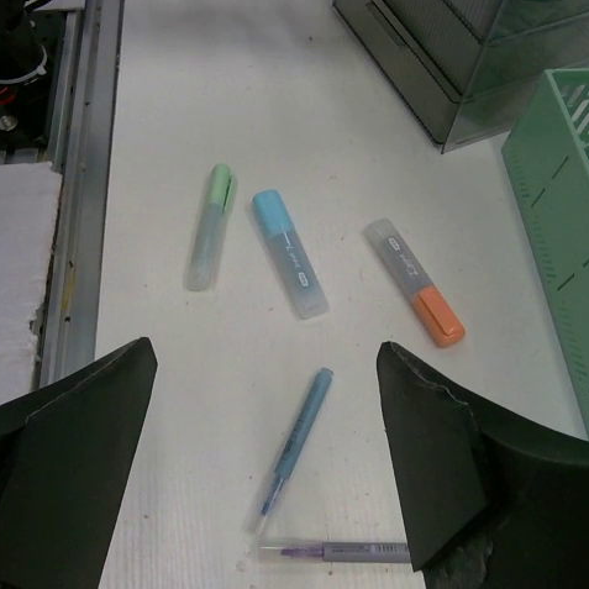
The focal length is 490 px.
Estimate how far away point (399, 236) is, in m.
0.399
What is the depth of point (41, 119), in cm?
46.2
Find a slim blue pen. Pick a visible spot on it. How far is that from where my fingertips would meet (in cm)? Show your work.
Where the fingertips would meet: pixel (265, 353), depth ≈ 14.9 cm
Slim blue pen: pixel (287, 462), depth ≈ 31.9 cm
Forward = object depth - fingertip depth = 31.9 - 14.9 = 17.0 cm
Right of the fingertips ≈ 0.7 cm
Down from the fingertips ≈ 9.1 cm
Distance = sqrt(forward^2 + right^2 + down^2) = sqrt(17.0^2 + 0.7^2 + 9.1^2) = 19.3 cm
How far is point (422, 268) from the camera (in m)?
0.387
